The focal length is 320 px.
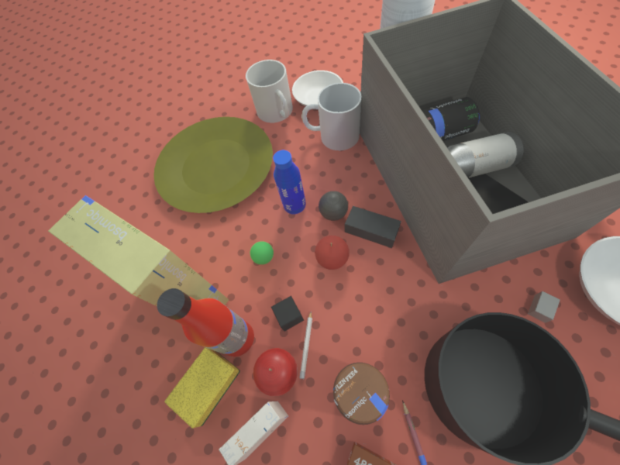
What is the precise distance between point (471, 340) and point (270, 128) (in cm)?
59.9

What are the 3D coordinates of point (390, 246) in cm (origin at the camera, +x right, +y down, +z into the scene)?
(14.8, 2.6, 58.2)

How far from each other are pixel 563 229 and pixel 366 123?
15.13 inches

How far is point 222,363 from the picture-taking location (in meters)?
0.490

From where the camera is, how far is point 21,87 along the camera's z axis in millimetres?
928

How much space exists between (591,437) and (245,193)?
2.182 feet

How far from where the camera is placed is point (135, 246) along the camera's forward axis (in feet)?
1.264

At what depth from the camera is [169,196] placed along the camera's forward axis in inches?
26.38

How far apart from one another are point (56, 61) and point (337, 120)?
3.091ft

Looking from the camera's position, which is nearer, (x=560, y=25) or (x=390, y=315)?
(x=390, y=315)

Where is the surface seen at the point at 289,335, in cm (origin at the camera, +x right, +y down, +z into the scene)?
(-3.4, 17.2, 53.4)

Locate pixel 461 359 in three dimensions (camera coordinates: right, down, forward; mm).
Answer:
(232, 195, 488)

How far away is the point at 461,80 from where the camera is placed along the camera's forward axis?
673 mm

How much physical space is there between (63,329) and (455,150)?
0.777 metres

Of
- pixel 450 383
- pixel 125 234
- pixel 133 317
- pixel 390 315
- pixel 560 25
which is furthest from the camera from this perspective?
pixel 560 25

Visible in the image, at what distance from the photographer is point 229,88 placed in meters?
0.835

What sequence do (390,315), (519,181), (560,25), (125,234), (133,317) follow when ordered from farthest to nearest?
1. (560,25)
2. (519,181)
3. (133,317)
4. (390,315)
5. (125,234)

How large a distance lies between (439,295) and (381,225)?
15.3cm

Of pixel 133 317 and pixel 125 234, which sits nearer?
pixel 125 234

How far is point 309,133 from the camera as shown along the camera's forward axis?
2.412ft

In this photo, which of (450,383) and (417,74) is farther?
(417,74)

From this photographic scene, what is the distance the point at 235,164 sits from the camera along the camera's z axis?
709 mm

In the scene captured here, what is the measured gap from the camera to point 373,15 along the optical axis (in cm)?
91.9
